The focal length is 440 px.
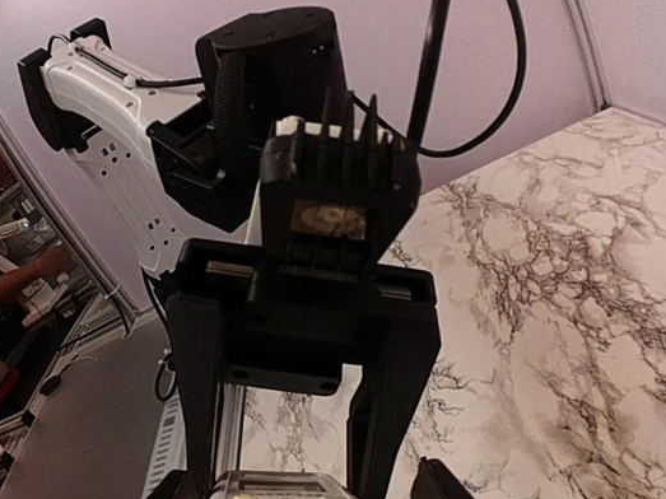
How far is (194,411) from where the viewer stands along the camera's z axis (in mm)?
128

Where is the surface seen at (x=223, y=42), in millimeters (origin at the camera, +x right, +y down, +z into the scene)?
(-46, -90, 171)

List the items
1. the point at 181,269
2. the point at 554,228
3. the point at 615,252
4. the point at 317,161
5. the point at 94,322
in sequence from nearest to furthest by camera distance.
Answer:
1. the point at 317,161
2. the point at 181,269
3. the point at 615,252
4. the point at 554,228
5. the point at 94,322

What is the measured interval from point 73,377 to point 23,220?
0.474 metres

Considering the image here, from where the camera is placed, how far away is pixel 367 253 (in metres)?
0.135

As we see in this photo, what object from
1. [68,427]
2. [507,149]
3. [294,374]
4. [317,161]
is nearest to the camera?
[317,161]

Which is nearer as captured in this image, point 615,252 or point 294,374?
point 294,374

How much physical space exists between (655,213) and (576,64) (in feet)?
1.405

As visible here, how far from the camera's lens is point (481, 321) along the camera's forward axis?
41.8cm

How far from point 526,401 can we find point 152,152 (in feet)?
1.107

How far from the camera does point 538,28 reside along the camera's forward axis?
663 mm

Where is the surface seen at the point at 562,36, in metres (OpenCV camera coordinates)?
(0.427, -0.391, 0.671)

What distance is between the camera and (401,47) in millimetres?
661

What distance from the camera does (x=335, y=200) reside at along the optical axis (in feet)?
0.332

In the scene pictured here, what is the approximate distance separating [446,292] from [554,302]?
12.8 cm

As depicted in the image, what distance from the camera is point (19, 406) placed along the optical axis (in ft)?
6.053

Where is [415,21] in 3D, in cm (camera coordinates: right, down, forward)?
(14.0, -37.1, 64.3)

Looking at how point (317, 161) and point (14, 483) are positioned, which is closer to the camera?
point (317, 161)

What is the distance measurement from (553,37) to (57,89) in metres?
0.775

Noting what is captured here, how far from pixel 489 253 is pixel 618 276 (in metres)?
0.162

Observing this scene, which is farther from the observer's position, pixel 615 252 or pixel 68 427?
pixel 68 427

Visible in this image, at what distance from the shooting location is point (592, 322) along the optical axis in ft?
1.141

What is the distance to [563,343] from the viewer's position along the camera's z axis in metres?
0.347
